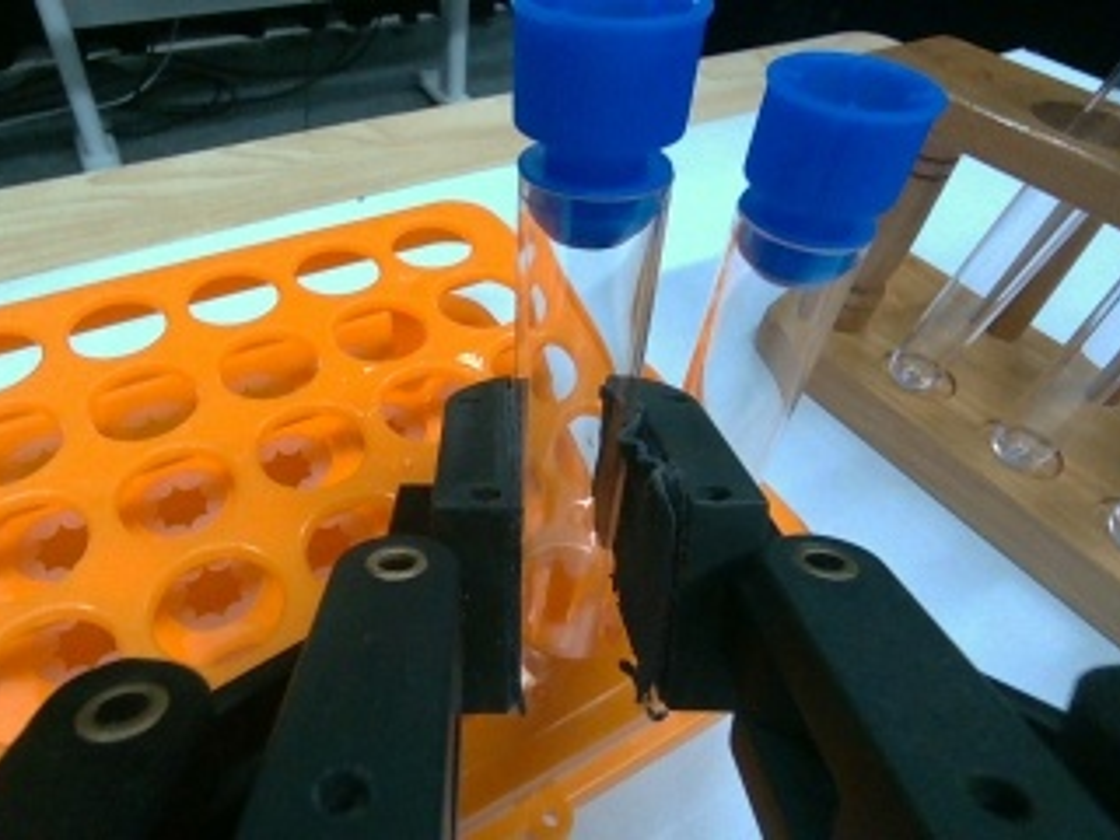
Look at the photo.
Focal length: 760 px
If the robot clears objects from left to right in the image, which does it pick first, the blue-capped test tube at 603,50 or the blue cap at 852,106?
the blue-capped test tube

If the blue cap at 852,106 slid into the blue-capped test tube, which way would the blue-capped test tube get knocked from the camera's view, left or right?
left

